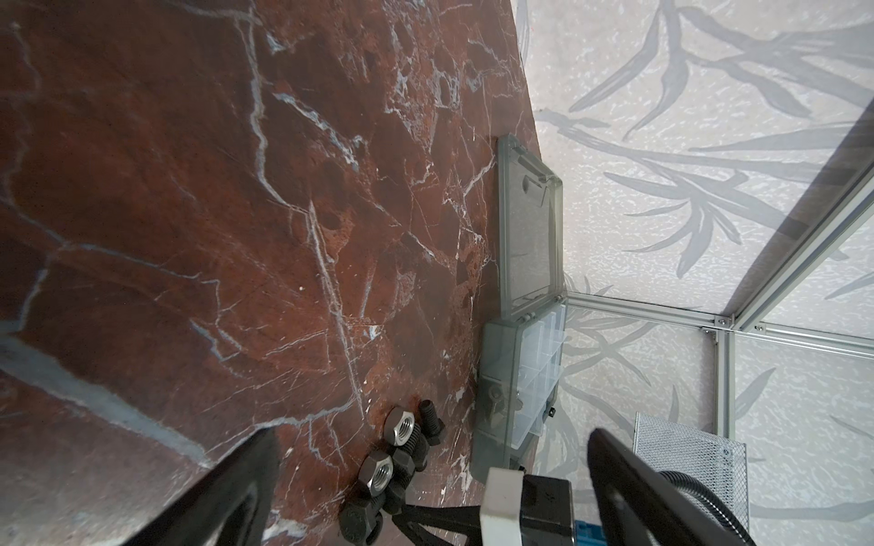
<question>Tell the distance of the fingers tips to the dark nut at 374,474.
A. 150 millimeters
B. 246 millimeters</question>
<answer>A</answer>
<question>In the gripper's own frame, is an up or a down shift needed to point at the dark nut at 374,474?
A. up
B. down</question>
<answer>B</answer>
